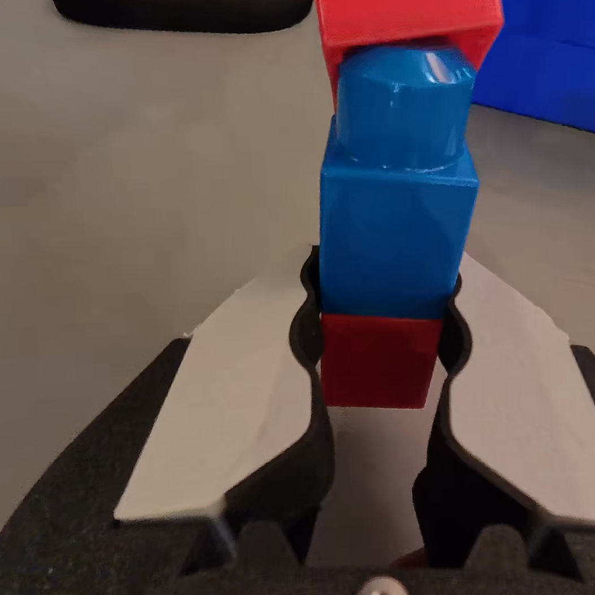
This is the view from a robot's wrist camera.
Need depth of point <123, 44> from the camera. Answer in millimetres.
~335 mm
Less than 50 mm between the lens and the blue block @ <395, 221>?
no
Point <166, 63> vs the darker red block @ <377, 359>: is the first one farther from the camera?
yes
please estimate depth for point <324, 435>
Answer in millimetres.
~78 mm
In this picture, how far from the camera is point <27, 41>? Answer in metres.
~0.341 m
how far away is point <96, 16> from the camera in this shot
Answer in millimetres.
~347 mm
